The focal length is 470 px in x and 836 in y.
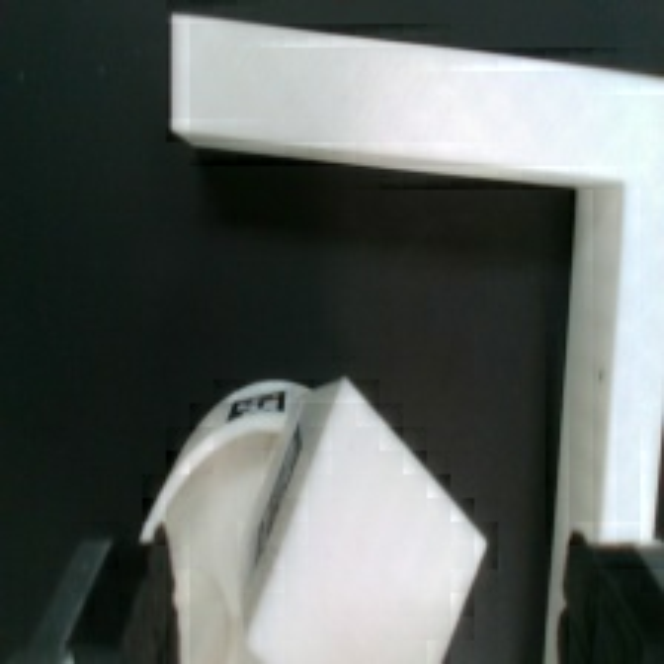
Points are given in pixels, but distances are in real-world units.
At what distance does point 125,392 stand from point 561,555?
17.8 cm

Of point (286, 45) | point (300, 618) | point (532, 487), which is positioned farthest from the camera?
point (532, 487)

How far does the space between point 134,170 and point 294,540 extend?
124mm

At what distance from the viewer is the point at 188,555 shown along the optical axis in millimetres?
177

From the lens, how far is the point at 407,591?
0.094 meters

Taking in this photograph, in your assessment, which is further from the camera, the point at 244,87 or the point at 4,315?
the point at 4,315

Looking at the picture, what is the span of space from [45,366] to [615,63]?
23.3cm

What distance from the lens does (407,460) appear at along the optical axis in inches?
3.62

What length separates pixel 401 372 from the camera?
191mm

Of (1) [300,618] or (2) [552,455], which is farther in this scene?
(2) [552,455]

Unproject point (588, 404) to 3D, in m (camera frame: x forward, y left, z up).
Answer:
(0.178, -0.095, -0.017)

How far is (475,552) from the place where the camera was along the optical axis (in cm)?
9.4

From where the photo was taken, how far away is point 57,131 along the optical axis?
0.176m

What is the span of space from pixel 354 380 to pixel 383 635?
0.323 feet

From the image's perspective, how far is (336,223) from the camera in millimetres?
185

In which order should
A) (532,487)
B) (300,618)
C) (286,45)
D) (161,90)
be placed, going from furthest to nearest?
(532,487)
(161,90)
(286,45)
(300,618)

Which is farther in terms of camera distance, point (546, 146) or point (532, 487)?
point (532, 487)

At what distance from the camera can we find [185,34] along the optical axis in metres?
0.147

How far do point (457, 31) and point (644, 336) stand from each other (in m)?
0.092

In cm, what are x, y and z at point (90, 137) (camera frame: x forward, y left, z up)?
(17.7, 9.2, 4.0)

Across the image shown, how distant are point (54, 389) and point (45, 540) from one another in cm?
3.5

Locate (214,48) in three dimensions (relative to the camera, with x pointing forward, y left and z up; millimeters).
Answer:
(147, 38, 49)

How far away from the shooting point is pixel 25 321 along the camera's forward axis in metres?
0.179
